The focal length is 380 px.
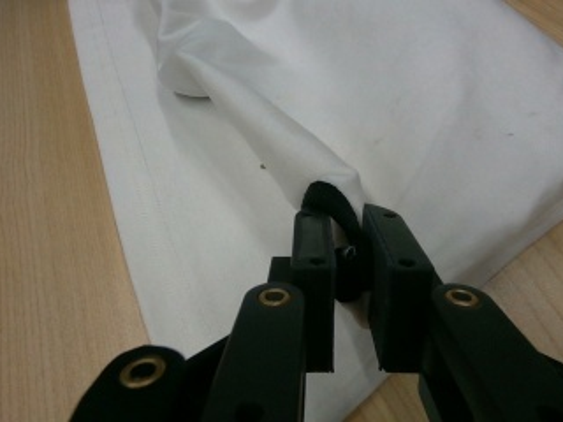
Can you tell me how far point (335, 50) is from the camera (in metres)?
0.177

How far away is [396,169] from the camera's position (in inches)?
5.40

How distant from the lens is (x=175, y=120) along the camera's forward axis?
19.2 centimetres

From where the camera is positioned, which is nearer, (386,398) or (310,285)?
(310,285)

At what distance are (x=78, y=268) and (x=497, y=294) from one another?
15.5 centimetres

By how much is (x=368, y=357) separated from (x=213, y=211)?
8.6 centimetres

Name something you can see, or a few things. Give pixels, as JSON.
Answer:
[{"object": "cloth", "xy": [482, 97]}]

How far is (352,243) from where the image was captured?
94 millimetres

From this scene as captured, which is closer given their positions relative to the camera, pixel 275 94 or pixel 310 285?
pixel 310 285

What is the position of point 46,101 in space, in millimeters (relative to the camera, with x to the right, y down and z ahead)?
(-129, -61, 219)

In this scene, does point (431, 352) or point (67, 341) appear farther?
point (67, 341)

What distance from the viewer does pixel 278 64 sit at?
7.31 inches

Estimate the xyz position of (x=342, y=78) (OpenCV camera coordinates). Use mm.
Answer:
(28, -60, 172)

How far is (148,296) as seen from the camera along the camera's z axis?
0.145m

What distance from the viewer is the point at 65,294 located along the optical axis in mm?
153

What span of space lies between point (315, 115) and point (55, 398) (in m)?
0.144

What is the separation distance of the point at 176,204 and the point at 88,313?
0.172 feet

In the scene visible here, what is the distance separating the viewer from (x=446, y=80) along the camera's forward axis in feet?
0.486
